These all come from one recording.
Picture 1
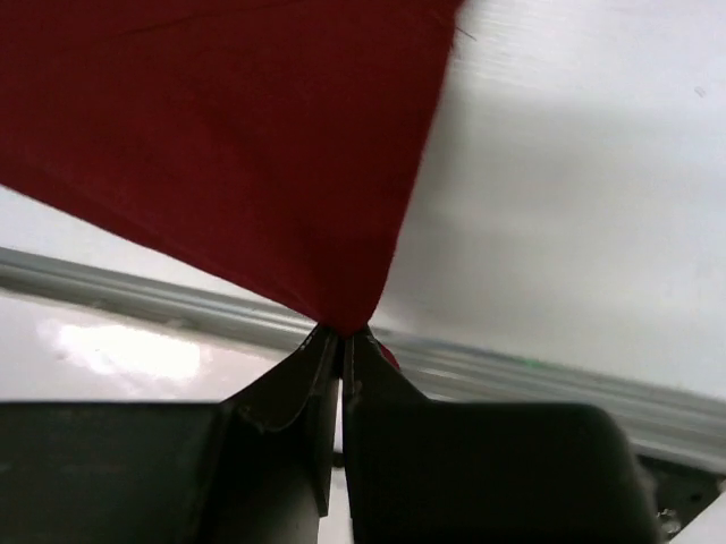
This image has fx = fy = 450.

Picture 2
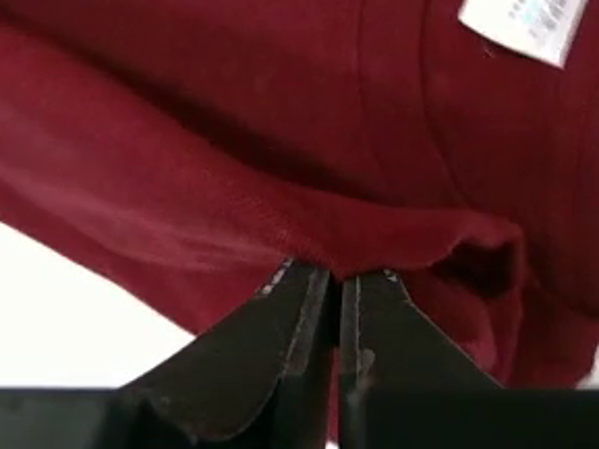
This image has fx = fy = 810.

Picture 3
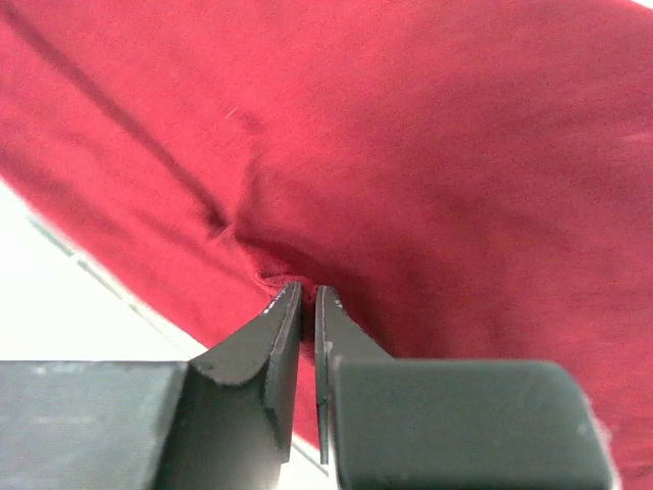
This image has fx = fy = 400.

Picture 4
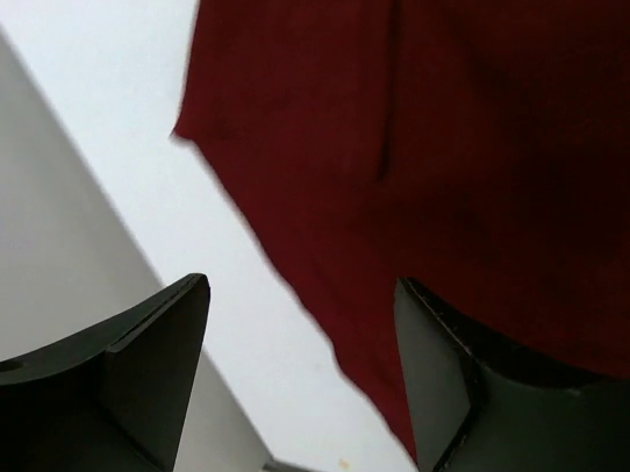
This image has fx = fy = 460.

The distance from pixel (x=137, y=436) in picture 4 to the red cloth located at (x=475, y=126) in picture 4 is one hundred forty-six millimetres.
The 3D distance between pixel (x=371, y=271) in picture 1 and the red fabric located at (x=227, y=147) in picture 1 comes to eighty-six millimetres.
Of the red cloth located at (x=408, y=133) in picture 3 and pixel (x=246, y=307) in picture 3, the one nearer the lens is the red cloth located at (x=408, y=133) in picture 3.
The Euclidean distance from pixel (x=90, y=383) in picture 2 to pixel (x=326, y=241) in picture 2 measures one hundred seventy-three millimetres.
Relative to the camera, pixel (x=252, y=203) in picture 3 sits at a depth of one hundred eighty-three millimetres.
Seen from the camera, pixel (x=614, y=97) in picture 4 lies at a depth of one hundred forty-one millimetres.
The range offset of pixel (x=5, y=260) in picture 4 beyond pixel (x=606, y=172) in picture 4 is two hundred four millimetres.
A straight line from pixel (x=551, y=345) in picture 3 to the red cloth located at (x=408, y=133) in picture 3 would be ninety-six millimetres long.
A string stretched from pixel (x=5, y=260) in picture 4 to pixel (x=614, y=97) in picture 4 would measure four hundred seven millimetres.
